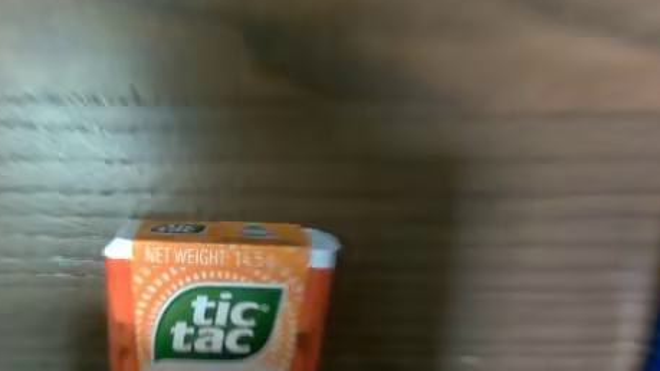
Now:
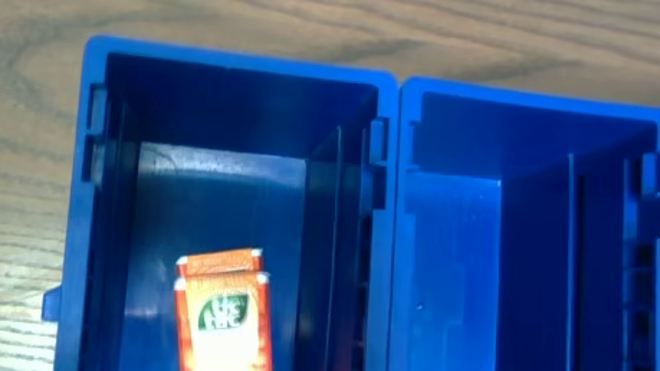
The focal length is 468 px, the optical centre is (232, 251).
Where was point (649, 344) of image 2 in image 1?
out of view
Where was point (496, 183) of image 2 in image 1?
out of view
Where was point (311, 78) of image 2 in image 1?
out of view
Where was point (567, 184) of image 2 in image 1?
out of view
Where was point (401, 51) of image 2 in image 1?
out of view
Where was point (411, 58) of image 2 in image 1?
out of view
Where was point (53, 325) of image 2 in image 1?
out of view
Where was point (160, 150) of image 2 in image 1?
out of view
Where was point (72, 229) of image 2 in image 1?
out of view
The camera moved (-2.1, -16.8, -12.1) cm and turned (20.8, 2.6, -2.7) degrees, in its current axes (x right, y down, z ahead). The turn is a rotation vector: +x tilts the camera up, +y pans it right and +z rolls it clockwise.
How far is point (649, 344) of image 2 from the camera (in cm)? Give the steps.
Match in image 1: out of view, so can't triangulate
Depth by eye ~ 15.5 cm
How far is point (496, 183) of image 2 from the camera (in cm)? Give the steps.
Match in image 1: out of view, so can't triangulate
Depth by eye ~ 24.3 cm
